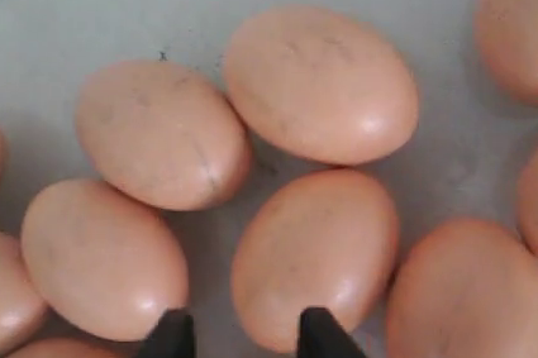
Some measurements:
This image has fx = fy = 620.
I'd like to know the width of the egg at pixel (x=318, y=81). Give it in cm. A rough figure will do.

4 cm.

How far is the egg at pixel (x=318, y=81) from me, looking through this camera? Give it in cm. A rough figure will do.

16 cm.

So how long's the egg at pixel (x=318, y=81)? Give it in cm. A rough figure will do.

6 cm.

